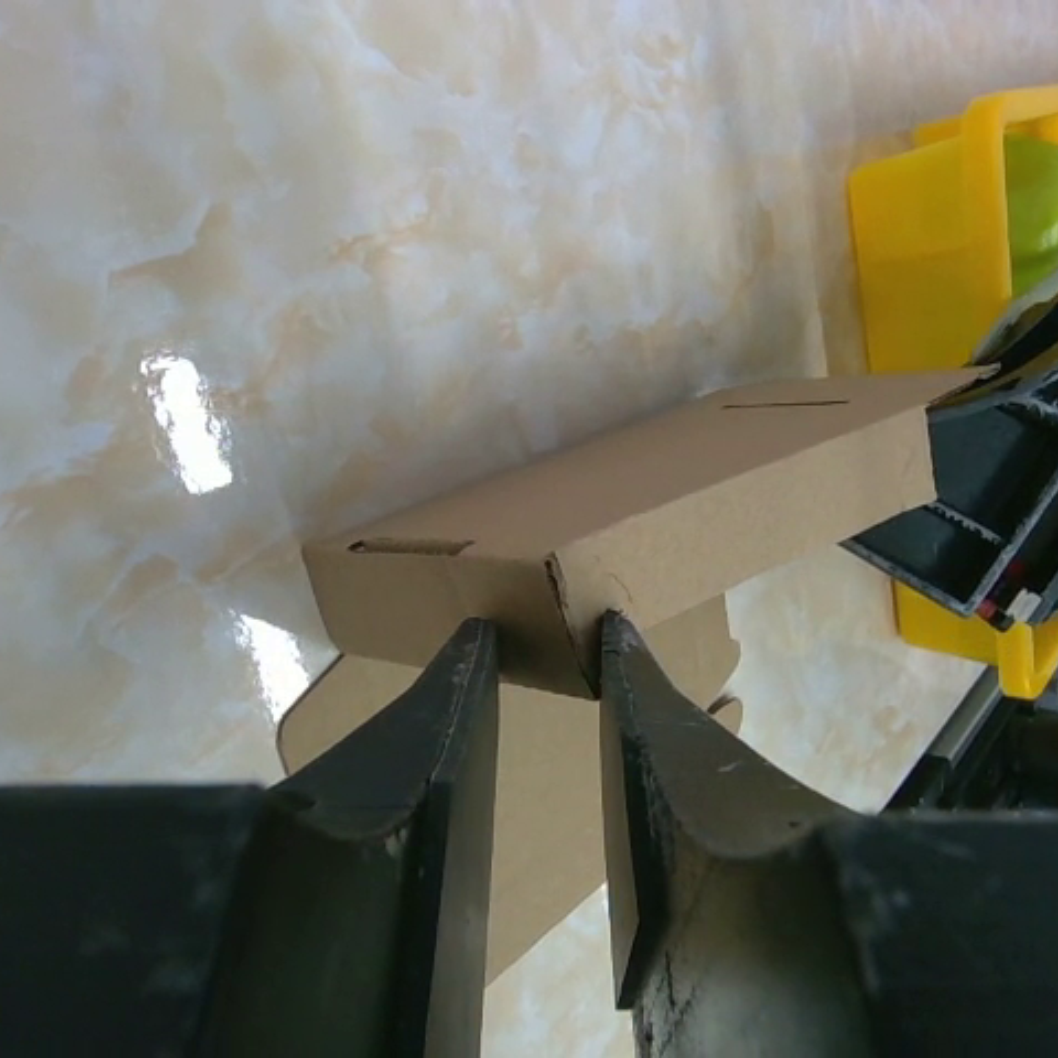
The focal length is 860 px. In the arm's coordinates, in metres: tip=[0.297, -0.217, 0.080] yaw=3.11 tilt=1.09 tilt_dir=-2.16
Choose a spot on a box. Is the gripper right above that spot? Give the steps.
Box: pixel (646, 519)
Where the gripper would land: (547, 641)
Gap right in the picture ≈ 0.013 m
Gap up in the picture ≈ 0.021 m
Picture right, in the arm's axes = (cos(yaw), sin(yaw)) = (cos(3.11), sin(3.11)) = (-1.000, 0.032)
Picture up, in the arm's axes = (-sin(yaw), cos(yaw)) = (-0.032, -1.000)
Move = gap right × picture right + gap up × picture up = 0.013 × (-1.000, 0.032) + 0.021 × (-0.032, -1.000) = (-0.014, -0.021) m
Target = tip + move = (0.297, -0.217) + (-0.014, -0.021) = (0.283, -0.238) m
Distance to move = √((-0.014)² + (-0.021)²) = 0.025 m
Lined up (within 0.02 m)? 0.025 ≥ 0.02, so no
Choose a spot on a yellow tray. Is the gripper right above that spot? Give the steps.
Yellow tray: pixel (924, 203)
Where the gripper would land: (547, 641)
Gap right in the picture ≈ 0.230 m
Gap up in the picture ≈ 0.140 m
Picture right, in the arm's axes = (cos(yaw), sin(yaw)) = (cos(3.11), sin(3.11)) = (-1.000, 0.032)
Picture up, in the arm's axes = (-sin(yaw), cos(yaw)) = (-0.032, -1.000)
Move = gap right × picture right + gap up × picture up = 0.230 × (-1.000, 0.032) + 0.140 × (-0.032, -1.000) = (-0.234, -0.133) m
Target = tip + move = (0.297, -0.217) + (-0.234, -0.133) = (0.063, -0.350) m
Distance to move = √((-0.234)² + (-0.133)²) = 0.269 m
Lined up (within 0.02 m)? 0.269 ≥ 0.02, so no
